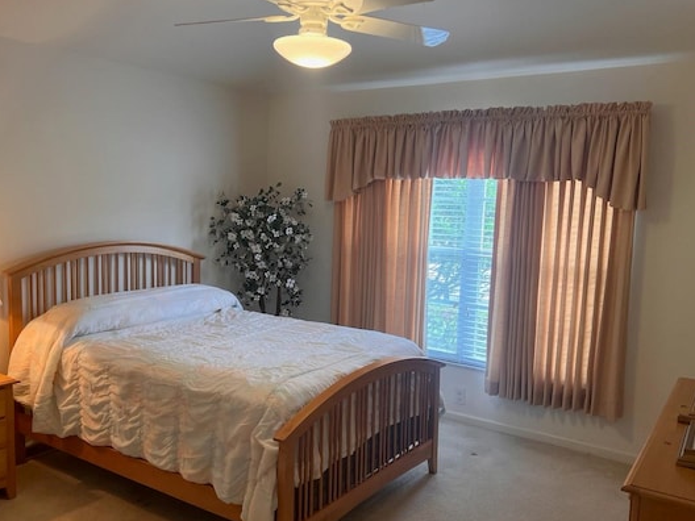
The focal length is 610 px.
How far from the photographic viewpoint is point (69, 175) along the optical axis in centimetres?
381

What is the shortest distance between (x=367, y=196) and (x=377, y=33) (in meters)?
2.21

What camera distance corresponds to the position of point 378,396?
3.03m

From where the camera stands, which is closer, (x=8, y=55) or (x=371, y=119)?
(x=8, y=55)

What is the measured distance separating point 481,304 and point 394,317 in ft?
2.23

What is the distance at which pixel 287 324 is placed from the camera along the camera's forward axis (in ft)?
13.0

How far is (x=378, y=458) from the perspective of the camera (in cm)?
310

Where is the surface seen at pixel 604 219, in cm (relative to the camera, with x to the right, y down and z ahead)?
(159, -25, 381)

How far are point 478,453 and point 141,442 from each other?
2152 millimetres

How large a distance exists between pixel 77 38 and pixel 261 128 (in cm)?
191

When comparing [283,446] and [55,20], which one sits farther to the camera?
[55,20]

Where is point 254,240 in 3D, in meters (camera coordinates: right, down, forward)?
(-0.74, -0.16, 4.81)

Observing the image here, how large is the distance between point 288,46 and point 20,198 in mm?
2184

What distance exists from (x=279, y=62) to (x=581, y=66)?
6.75 ft

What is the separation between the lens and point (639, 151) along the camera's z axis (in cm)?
366

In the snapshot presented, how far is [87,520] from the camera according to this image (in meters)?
2.91

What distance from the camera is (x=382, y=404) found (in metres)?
3.06

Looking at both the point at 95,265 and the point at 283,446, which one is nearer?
the point at 283,446

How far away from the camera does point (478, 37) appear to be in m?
3.61

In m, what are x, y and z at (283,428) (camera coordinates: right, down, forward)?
(-0.26, 0.68, 2.42)

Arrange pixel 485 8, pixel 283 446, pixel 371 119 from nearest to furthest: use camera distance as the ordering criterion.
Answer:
1. pixel 283 446
2. pixel 485 8
3. pixel 371 119

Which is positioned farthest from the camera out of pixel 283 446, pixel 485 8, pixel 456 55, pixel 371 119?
pixel 371 119

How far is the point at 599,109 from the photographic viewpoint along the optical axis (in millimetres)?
3790
